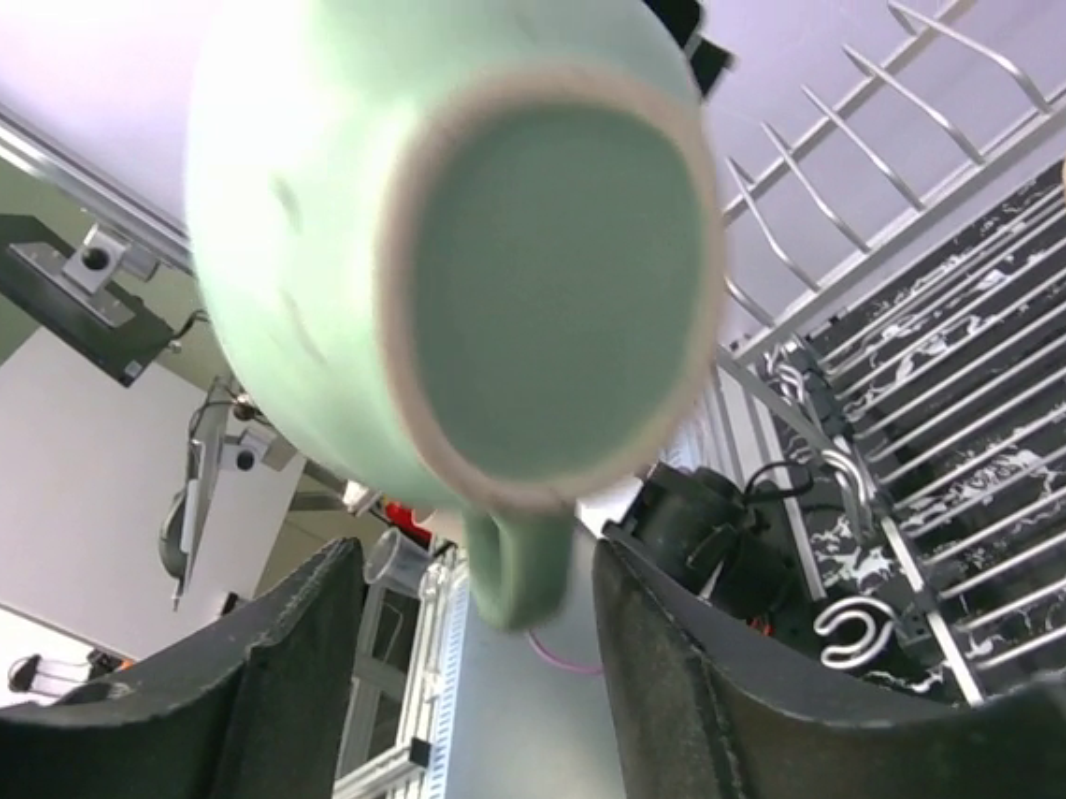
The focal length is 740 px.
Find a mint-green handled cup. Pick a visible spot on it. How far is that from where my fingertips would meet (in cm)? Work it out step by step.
Where the fingertips would meet: pixel (475, 552), depth ≈ 14.9 cm
Mint-green handled cup: pixel (453, 219), depth ≈ 7.2 cm
Ahead = object depth - fingertip depth = 7.2 - 14.9 = -7.7 cm
Right of the fingertips ≈ -0.1 cm
Down from the fingertips ≈ -4.3 cm
Total distance = √(ahead² + right² + down²) = √((-7.7)² + (-0.1)² + (-4.3)²) = 8.8 cm
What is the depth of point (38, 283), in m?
0.679
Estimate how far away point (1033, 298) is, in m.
0.516
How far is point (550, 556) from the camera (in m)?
0.107
